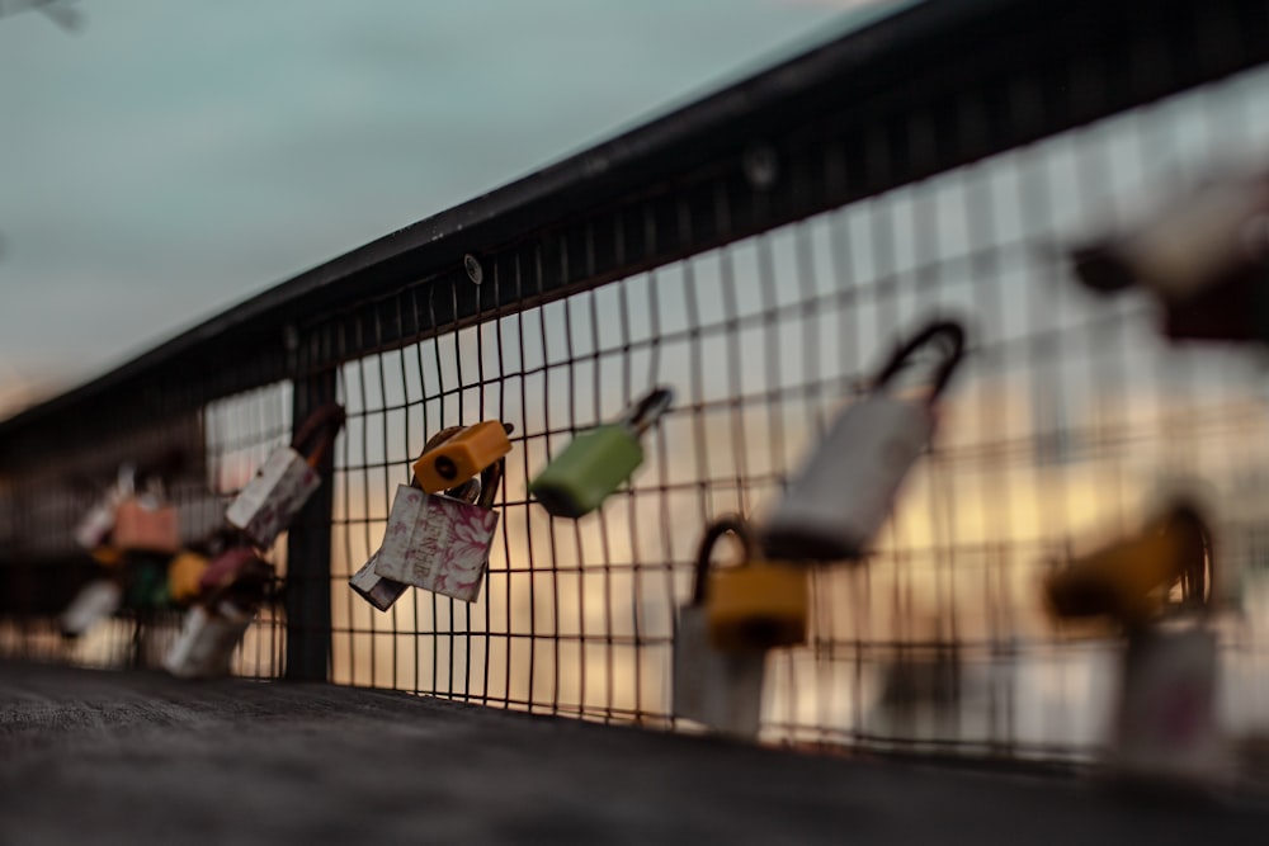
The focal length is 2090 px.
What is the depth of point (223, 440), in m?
1.163
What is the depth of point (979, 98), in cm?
61.4
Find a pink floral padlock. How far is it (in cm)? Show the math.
Location: (435, 540)
Edges: (366, 596), (505, 466)
Size in the image = √((505 − 366)² + (596 − 466)²) = 190 px
Physical size ≈ 7.1 cm
Distance = focal length × physical size / size in the image = 2090 × 7.1 / 190 = 78.1 cm
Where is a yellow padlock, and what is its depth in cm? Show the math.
Location: (1137, 571)
Edges: (1051, 608), (1209, 540)
Size in the image = √((1209 − 1051)² + (608 − 540)²) = 172 px
Physical size ≈ 4.5 cm
Distance = focal length × physical size / size in the image = 2090 × 4.5 / 172 = 54.7 cm
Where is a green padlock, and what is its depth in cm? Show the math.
Location: (598, 461)
Edges: (546, 509), (673, 391)
Size in the image = √((673 − 546)² + (509 − 391)²) = 173 px
Physical size ≈ 5.6 cm
Distance = focal length × physical size / size in the image = 2090 × 5.6 / 173 = 67.7 cm
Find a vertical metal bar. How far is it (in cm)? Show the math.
Location: (311, 552)
Edges: (306, 679), (319, 372)
Size in the image = √((319 − 306)² + (679 − 372)²) = 307 px
Physical size ≈ 15.0 cm
Distance = focal length × physical size / size in the image = 2090 × 15.0 / 307 = 102.1 cm
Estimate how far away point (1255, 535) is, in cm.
56.0
